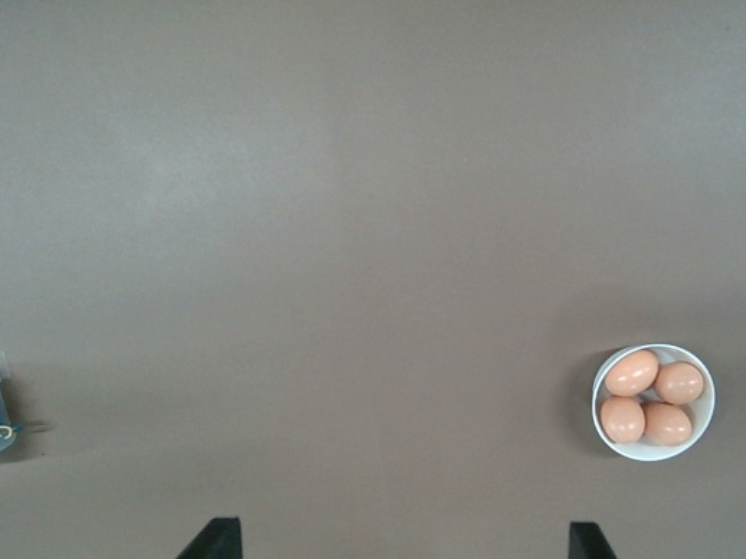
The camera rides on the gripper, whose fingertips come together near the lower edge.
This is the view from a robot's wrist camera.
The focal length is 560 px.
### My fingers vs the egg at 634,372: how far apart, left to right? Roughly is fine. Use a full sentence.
Taken left-right from the claw, the egg at 634,372 is located 19 centimetres right.

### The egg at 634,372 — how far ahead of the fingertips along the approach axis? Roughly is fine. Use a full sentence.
The fingertips would draw even with the egg at 634,372 after a forward move of 36 centimetres.

